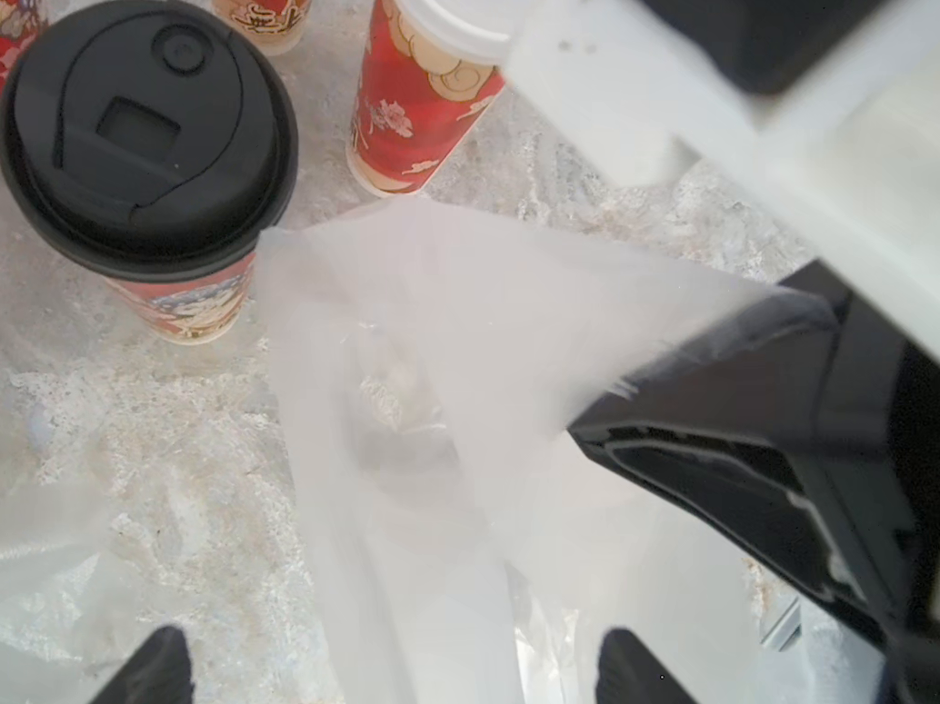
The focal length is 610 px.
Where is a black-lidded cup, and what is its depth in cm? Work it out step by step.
Pixel: (146, 120)
Endpoints: (71, 258), (247, 42)
Apparent size = √((247 - 71)² + (258 - 42)²) = 279 px
True size ≈ 8.1 cm
Depth = focal length × true size / apparent size = 610 × 8.1 / 279 = 17.7 cm
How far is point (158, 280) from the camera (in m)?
0.184
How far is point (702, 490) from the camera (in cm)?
14.6
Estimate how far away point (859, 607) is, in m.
0.122
